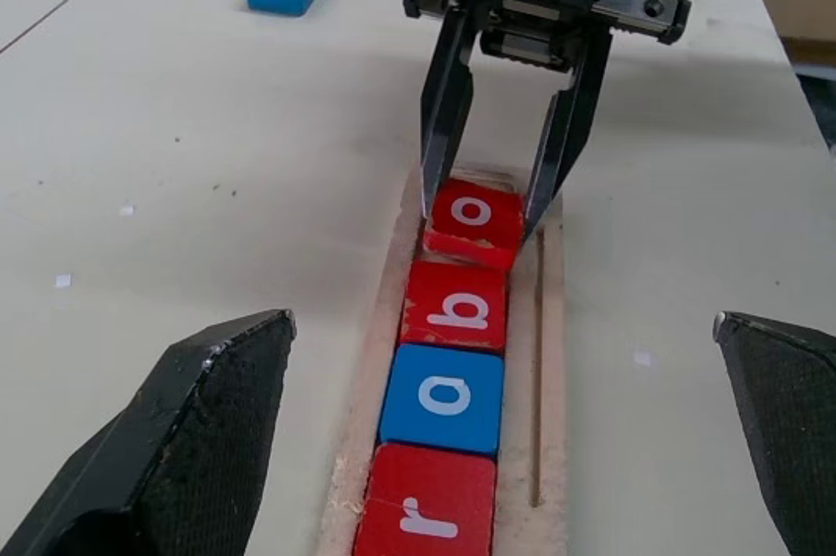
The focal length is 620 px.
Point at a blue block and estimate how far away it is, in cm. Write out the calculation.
Location: (444, 394)
Edge pixels: (388, 392), (500, 405)
Apparent size = √((500 - 388)² + (405 - 392)²) = 113 px
Actual size ≈ 3.1 cm
Distance from the camera = focal length · actual size / apparent size = 620 · 3.1 / 113 = 17.0 cm
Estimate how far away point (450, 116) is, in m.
0.209
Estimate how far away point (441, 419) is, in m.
0.164
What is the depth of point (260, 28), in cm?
30.2
